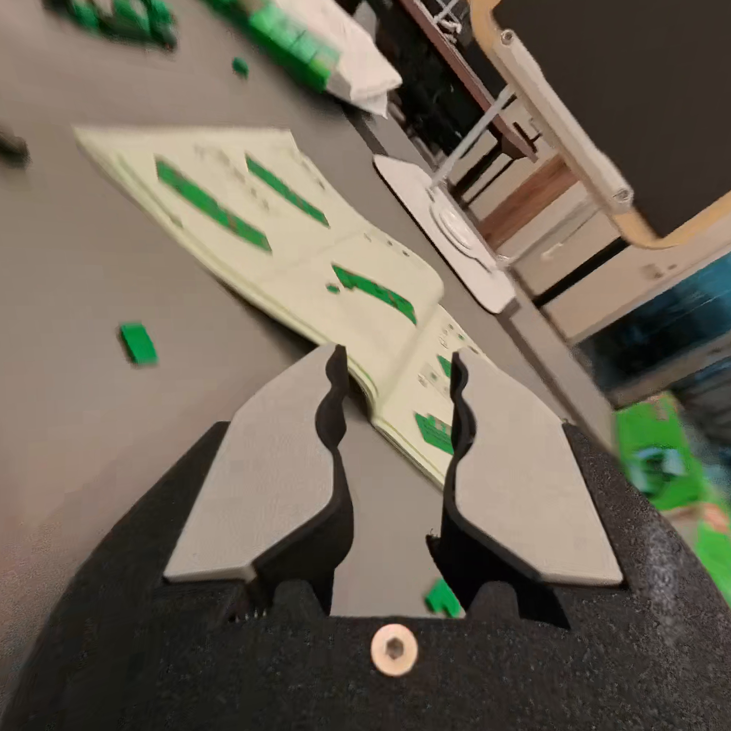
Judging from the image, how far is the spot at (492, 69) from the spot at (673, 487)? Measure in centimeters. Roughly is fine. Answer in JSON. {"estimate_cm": 275}
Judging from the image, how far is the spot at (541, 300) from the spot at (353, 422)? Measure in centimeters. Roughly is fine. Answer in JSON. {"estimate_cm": 152}
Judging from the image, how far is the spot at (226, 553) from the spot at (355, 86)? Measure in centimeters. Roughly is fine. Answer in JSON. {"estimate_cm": 47}
